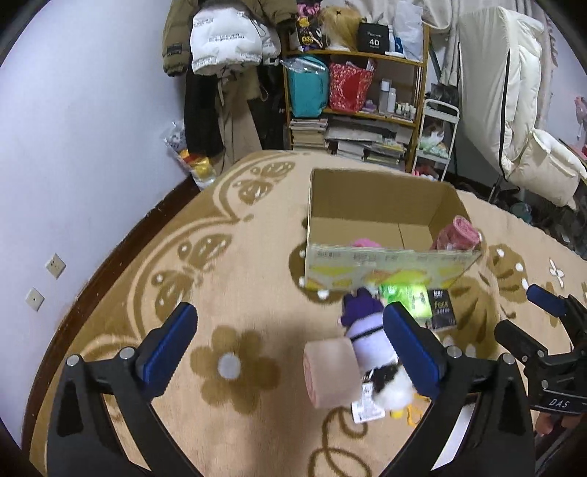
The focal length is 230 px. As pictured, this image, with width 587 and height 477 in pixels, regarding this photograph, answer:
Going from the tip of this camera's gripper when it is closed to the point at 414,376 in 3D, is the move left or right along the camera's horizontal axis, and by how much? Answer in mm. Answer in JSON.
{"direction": "right", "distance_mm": 49}

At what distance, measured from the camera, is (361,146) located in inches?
43.44

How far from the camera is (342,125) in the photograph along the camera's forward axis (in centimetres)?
109.0

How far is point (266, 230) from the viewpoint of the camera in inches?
15.87

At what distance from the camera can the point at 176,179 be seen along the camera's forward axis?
1196mm

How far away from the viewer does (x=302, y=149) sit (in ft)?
3.86

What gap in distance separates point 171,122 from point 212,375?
1.24 meters

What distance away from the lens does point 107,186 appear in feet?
2.59

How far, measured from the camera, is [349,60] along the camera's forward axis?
0.80m

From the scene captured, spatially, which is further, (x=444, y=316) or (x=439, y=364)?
(x=444, y=316)

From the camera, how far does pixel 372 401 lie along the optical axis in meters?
0.21

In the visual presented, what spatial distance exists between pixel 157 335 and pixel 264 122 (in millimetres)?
1257

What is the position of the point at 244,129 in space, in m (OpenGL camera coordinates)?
(-0.241, 0.576, -1.074)

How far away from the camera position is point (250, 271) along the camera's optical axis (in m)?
0.35

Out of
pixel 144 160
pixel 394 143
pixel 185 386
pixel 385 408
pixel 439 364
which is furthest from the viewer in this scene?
pixel 394 143

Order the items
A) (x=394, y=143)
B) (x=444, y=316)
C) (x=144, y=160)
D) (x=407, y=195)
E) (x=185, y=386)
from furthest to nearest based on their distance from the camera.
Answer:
1. (x=394, y=143)
2. (x=144, y=160)
3. (x=407, y=195)
4. (x=444, y=316)
5. (x=185, y=386)

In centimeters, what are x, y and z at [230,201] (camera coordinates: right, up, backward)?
(-13.3, 8.4, -48.6)

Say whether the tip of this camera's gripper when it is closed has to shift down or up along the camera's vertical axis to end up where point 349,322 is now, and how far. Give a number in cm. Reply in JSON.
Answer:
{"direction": "down", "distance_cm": 7.1}

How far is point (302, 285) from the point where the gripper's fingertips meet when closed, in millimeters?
200

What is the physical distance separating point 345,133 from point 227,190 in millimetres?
851

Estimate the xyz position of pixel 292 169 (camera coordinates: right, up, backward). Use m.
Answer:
(0.005, 0.179, -0.559)

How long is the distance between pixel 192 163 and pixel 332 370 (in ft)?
3.90

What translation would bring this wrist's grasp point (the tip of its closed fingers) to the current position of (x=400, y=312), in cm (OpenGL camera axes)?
(5.2, 0.0, 3.7)

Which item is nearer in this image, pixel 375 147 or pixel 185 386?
pixel 185 386

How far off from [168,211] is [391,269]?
1.28 metres

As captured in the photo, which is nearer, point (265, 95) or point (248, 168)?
point (248, 168)

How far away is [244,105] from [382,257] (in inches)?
42.38
